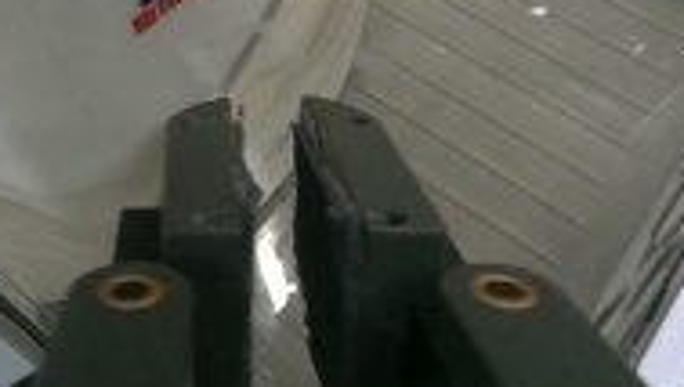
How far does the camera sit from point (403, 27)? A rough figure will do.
~18 centimeters.

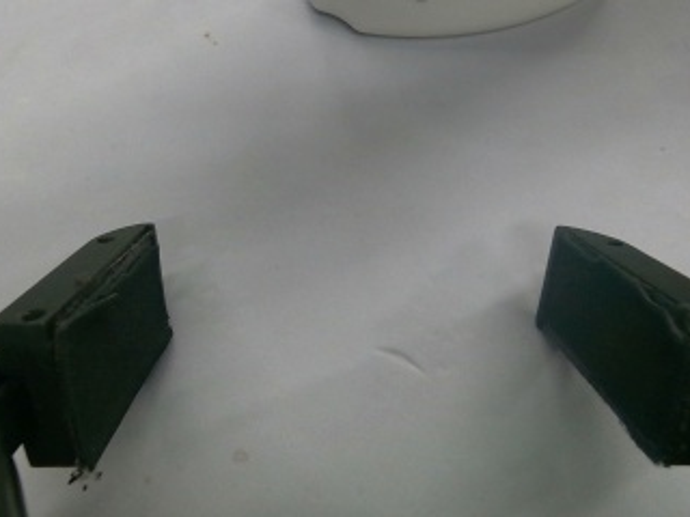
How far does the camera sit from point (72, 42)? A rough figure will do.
~13 centimeters.

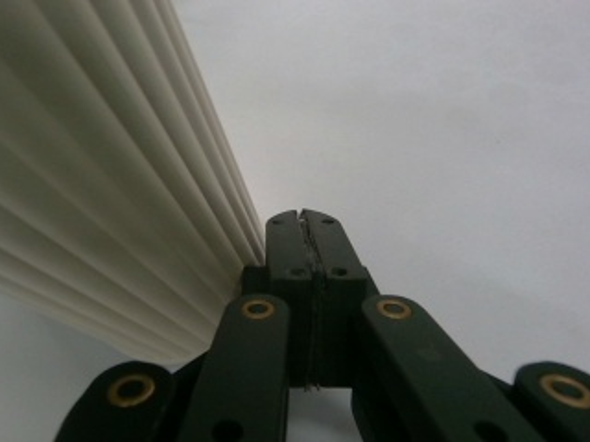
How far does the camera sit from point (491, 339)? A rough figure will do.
~10 centimeters.

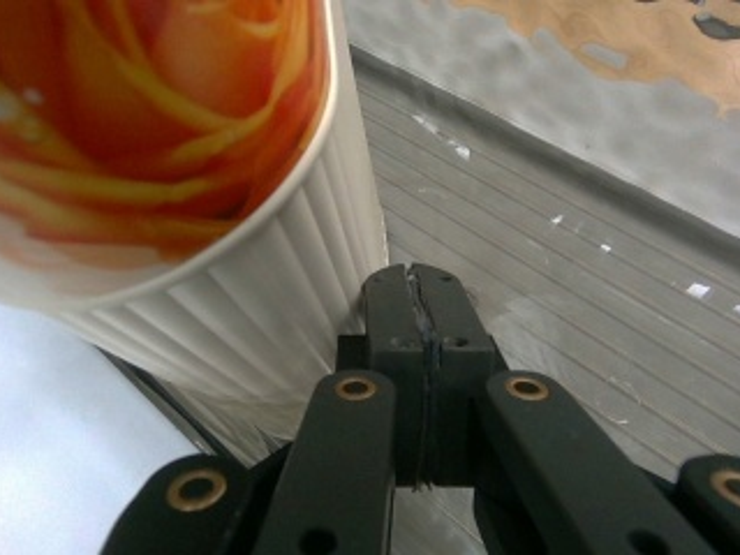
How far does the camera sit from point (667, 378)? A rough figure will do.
~15 centimeters.

